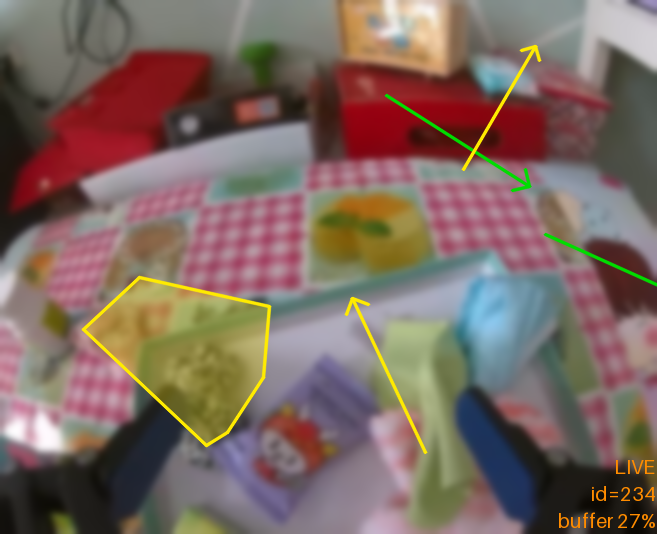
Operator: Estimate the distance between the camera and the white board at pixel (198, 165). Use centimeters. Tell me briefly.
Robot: Estimated at 41.8 cm.
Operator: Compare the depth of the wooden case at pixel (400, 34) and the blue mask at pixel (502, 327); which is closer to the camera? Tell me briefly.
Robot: Looks like the blue mask.
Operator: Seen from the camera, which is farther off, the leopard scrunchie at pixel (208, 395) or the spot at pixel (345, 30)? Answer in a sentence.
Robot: The spot at pixel (345, 30) is further away.
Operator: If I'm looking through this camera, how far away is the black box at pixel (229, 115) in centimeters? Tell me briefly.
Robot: Approximately 38.4 cm.
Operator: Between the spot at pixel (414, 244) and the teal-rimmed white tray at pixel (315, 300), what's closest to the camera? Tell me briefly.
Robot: The teal-rimmed white tray at pixel (315, 300), I think.
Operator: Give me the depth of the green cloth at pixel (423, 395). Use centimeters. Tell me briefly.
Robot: Maybe 15.7 cm.
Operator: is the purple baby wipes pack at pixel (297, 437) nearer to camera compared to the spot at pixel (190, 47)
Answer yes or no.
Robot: Yes
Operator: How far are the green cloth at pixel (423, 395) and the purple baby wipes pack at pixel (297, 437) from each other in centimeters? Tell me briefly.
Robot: Roughly 7.6 cm in a straight line.
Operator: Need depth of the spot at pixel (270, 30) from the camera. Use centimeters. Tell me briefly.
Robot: 51.9 cm.
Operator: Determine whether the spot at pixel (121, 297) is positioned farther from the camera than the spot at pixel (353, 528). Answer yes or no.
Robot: Yes
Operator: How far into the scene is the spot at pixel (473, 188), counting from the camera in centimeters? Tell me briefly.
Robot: Estimated at 32.3 cm.
